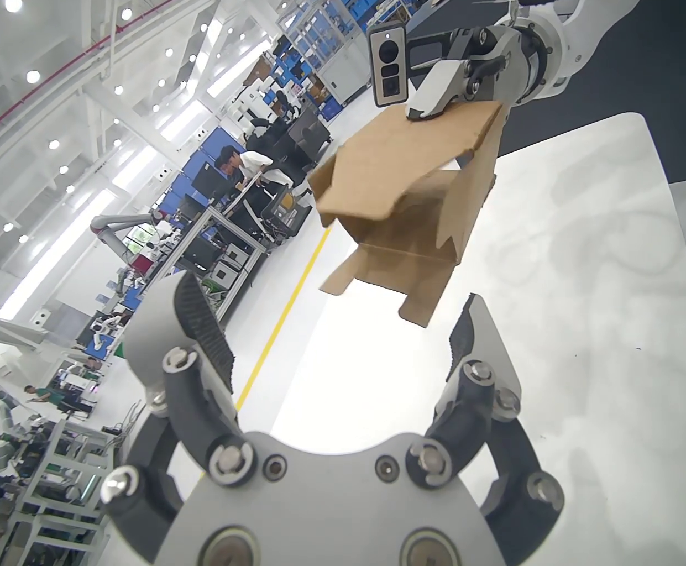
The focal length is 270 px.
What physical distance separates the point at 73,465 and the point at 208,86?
715.6 cm

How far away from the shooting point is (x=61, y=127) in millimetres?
4281

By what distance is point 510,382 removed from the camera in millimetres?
89

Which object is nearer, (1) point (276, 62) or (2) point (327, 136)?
(2) point (327, 136)

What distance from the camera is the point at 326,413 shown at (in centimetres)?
47.4

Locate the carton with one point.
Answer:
(414,208)

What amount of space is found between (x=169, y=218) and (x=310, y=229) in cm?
170.3

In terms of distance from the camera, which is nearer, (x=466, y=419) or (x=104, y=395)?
(x=466, y=419)

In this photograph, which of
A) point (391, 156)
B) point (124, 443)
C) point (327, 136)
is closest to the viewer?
point (391, 156)

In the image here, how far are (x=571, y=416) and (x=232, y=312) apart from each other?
3.11m

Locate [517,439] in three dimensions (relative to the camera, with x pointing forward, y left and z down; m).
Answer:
(0.079, -0.053, 0.048)

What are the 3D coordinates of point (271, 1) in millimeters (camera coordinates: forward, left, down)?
(5121, 1512, -5967)

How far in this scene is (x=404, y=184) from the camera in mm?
128

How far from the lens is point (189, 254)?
313.7 cm

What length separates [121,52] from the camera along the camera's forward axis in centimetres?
390.3

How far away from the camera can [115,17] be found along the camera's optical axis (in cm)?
352.1

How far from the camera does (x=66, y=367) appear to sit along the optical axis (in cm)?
490.6

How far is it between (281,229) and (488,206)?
2.66 m
